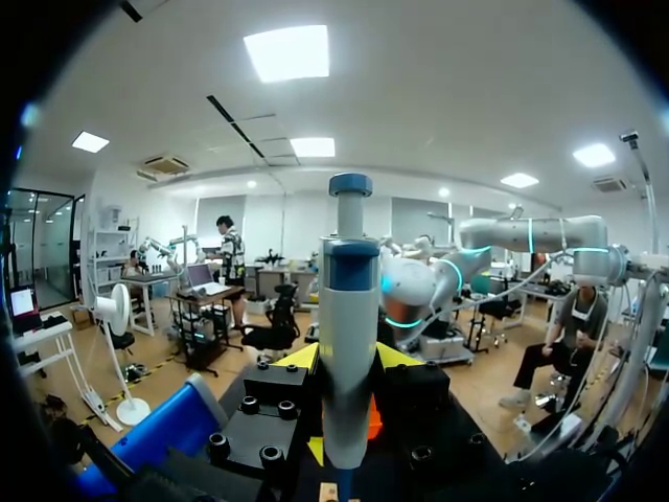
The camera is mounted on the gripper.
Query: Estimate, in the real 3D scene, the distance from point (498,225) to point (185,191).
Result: Roughly 5.87 m in a straight line.
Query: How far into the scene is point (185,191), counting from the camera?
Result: About 4.16 m.
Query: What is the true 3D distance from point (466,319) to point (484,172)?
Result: ~2.61 m
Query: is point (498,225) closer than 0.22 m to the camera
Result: Nope
